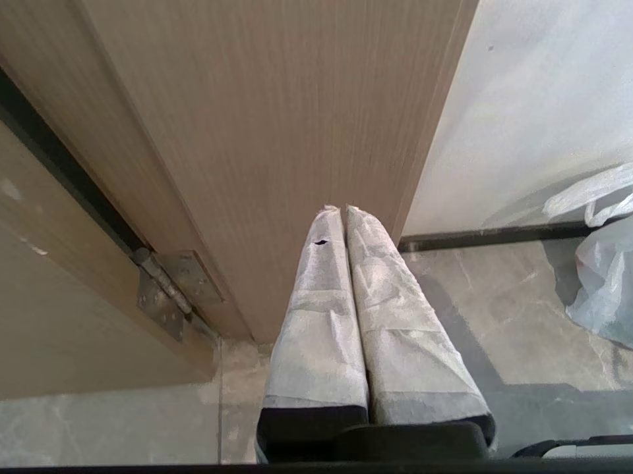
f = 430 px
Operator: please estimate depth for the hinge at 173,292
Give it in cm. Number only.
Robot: 50.0
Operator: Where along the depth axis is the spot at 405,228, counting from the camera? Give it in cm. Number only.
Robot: 76.3
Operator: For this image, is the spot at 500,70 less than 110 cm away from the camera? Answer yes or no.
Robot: yes
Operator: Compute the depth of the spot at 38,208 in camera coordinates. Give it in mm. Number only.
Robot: 272
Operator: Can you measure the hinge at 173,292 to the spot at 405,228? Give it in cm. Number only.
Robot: 42.6
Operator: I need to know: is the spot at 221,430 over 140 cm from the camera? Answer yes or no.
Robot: no
